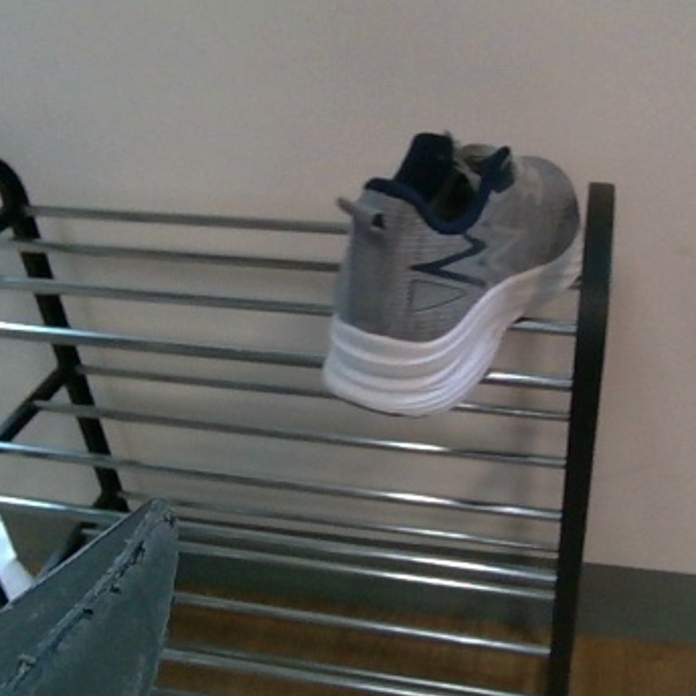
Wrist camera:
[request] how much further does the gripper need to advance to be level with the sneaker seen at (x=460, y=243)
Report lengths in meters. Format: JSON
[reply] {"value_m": 0.277}
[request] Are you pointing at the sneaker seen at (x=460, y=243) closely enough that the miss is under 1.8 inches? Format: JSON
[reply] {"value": false}
